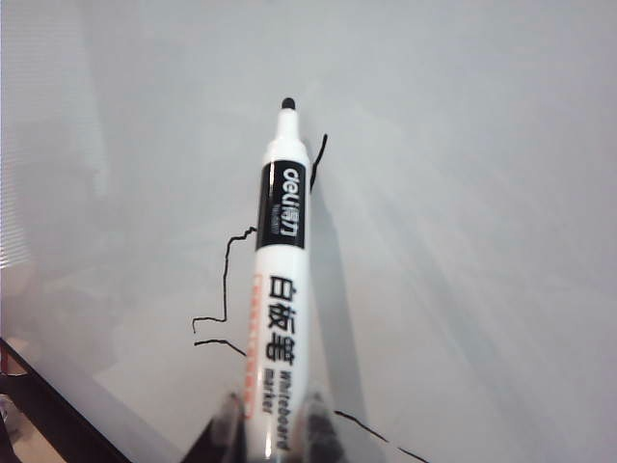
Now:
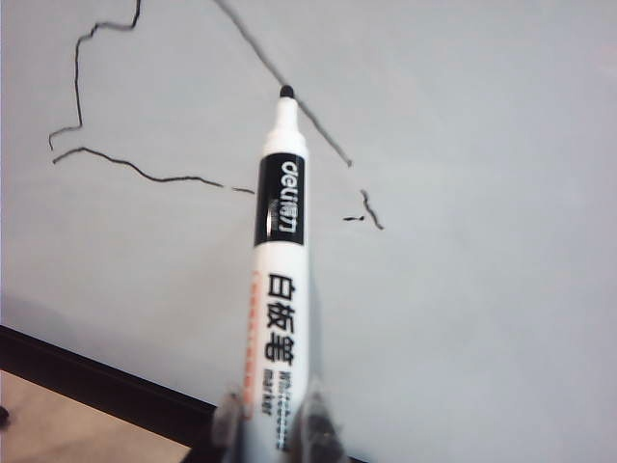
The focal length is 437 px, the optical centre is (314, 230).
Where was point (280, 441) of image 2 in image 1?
moved
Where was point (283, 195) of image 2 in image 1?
moved
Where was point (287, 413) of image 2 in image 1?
moved
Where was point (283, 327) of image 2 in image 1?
moved
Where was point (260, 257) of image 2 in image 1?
moved
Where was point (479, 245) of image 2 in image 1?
out of view
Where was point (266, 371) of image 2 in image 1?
moved
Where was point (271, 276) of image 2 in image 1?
moved
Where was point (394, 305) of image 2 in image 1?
out of view
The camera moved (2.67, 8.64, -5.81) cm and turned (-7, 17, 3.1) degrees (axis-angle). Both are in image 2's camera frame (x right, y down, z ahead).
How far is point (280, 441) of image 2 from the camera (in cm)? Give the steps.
Match in image 1: it moved, so can't triangulate
Depth ≈ 8.0 cm
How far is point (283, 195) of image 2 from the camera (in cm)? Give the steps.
Match in image 1: it moved, so can't triangulate
Depth ≈ 11.1 cm
